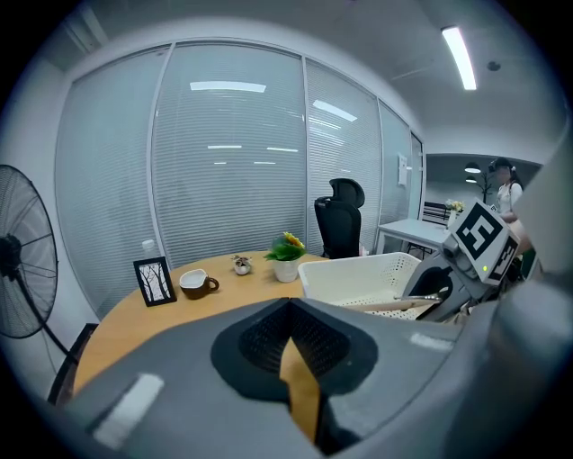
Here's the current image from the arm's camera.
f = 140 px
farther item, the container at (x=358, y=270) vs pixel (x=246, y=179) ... pixel (x=246, y=179)
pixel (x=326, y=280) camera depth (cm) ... 33.9
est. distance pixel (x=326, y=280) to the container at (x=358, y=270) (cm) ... 9.8
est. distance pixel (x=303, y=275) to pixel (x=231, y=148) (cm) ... 85.7
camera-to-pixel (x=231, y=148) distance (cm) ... 75.0
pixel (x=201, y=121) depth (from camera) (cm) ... 62.9
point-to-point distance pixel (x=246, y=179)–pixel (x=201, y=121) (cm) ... 47.7
